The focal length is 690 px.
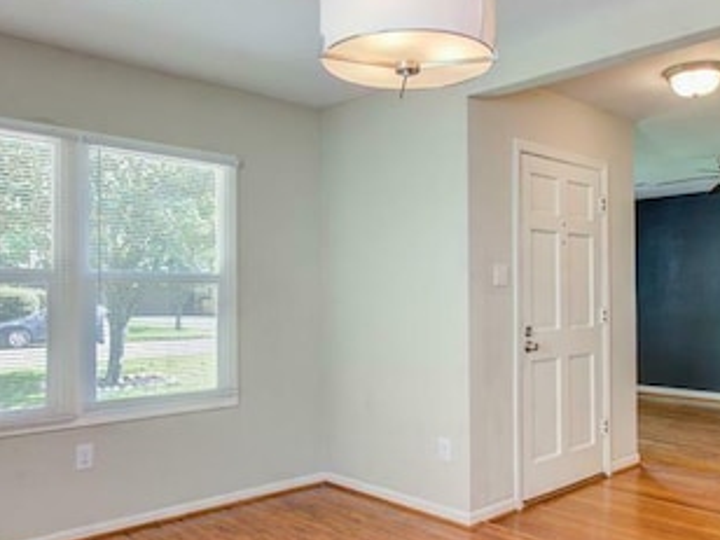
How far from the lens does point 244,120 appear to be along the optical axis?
4226 millimetres

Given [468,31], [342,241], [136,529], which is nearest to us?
[468,31]

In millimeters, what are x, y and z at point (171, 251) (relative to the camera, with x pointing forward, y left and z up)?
(3919, 1048, 102)

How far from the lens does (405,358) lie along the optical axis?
4001 millimetres

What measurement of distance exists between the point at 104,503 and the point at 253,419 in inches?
37.8

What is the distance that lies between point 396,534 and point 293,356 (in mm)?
1360

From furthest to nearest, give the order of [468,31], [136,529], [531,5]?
1. [136,529]
2. [531,5]
3. [468,31]

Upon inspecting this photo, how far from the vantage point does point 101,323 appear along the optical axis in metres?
3.64

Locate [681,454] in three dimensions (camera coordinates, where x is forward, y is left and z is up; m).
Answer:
(5.18, -2.48, -1.42)

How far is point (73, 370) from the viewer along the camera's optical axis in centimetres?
353

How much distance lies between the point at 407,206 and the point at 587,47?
1346mm

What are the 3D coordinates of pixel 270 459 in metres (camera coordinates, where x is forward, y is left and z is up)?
(4.30, 0.55, -1.18)

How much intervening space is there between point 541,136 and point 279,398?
7.47 ft

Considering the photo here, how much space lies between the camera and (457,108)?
3.73m

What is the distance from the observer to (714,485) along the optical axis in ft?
14.3

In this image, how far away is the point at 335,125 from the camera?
451cm

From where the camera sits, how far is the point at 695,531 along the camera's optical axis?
351cm

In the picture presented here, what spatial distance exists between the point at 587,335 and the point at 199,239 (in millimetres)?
2504

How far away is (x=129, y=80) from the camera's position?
12.4 feet

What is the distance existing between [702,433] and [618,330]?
2.04m

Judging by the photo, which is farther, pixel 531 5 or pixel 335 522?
pixel 335 522

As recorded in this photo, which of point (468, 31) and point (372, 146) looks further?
point (372, 146)

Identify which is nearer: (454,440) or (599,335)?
(454,440)
